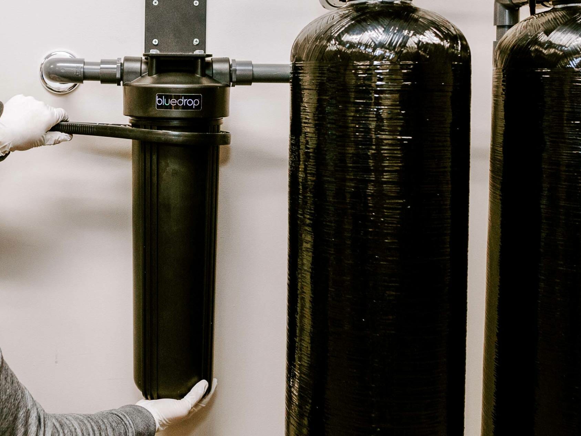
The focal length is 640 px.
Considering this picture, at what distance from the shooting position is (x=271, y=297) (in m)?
1.21

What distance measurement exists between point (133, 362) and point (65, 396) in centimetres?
17

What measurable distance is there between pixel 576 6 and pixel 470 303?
0.67 metres

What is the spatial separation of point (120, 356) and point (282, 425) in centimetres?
34

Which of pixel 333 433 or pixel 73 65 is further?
pixel 73 65

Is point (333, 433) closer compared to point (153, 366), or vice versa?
point (333, 433)

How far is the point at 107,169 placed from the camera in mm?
1136

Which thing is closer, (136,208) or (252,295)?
(136,208)

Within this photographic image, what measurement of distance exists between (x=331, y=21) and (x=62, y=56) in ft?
1.85

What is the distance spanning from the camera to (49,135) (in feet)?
3.37

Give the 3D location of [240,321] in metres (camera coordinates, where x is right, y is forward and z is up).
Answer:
(-0.09, 1.21, -0.19)

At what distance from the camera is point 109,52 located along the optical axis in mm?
1104

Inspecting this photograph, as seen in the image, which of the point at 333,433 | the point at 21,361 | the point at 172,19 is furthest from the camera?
the point at 21,361

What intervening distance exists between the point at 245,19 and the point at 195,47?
0.19 meters

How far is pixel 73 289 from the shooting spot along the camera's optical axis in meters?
1.16

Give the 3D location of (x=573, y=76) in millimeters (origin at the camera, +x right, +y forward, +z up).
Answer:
(306, 696, 153)

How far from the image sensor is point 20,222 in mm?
1139

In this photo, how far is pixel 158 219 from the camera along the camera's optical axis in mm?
972

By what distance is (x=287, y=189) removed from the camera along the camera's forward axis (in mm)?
1120

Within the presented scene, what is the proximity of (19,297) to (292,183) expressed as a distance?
25.6 inches

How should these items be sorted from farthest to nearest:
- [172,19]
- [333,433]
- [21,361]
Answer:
[21,361]
[172,19]
[333,433]

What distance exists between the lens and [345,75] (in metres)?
0.68

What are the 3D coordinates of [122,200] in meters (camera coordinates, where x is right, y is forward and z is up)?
(-0.30, 1.15, 0.03)
